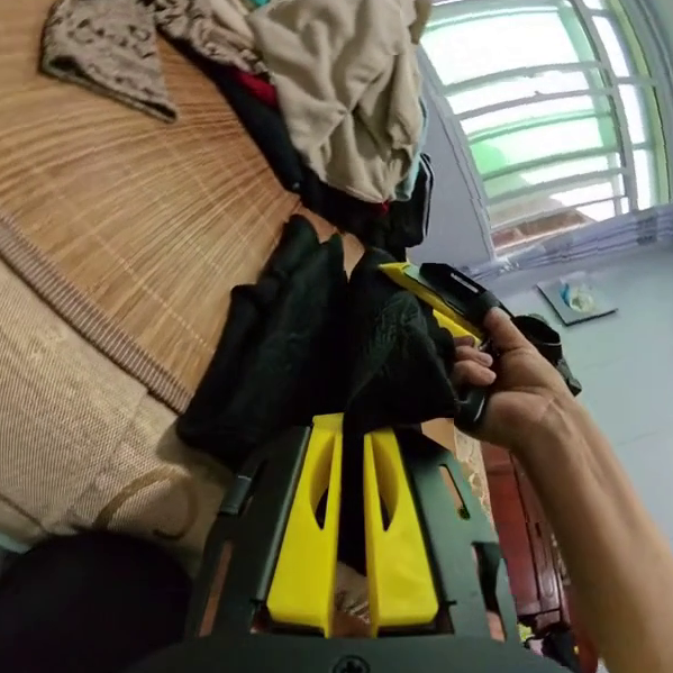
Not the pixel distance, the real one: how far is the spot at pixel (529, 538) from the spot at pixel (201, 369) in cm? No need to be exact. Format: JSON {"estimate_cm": 145}
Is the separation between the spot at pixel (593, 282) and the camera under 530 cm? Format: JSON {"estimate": true}
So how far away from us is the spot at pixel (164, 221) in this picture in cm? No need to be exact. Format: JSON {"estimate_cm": 20}
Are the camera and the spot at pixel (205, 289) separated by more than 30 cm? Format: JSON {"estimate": false}
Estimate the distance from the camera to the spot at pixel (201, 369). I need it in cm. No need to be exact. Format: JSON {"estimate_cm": 18}
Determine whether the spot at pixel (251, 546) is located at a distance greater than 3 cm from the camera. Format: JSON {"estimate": true}
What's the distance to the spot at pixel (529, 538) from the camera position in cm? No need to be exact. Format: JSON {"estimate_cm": 99}
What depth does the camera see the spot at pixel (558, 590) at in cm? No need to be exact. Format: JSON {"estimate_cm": 78}
